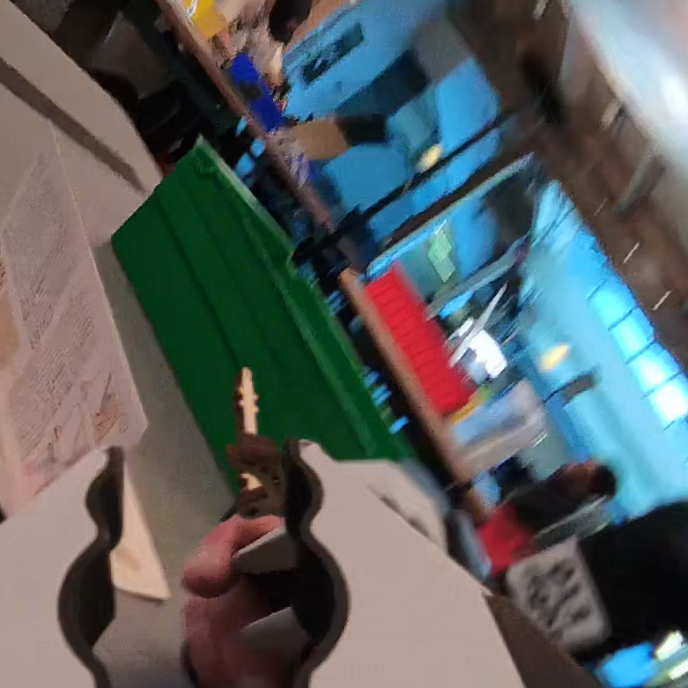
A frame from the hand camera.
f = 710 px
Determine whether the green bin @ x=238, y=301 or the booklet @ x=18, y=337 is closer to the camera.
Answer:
booklet
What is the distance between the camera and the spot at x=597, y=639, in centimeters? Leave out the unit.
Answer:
25.9
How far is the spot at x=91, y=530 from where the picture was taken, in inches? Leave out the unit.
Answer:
3.8
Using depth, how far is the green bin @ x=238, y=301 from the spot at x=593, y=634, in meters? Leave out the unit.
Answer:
0.342
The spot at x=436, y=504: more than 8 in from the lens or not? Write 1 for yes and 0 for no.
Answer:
1
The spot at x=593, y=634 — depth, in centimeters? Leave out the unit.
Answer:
26.0
